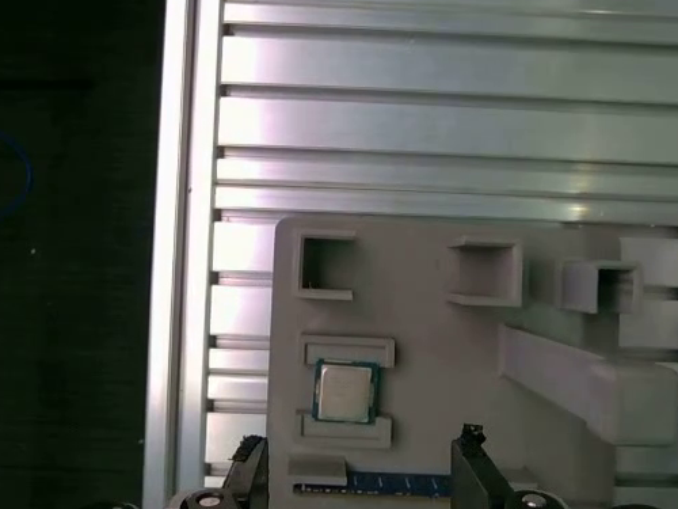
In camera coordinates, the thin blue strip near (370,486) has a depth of 31.5 cm.
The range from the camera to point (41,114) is 119.1 cm.
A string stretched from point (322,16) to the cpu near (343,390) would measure 23.6 cm.
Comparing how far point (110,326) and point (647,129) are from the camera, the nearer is point (647,129).
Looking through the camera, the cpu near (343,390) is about 32.0 cm away.
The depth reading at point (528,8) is 34.8 cm.
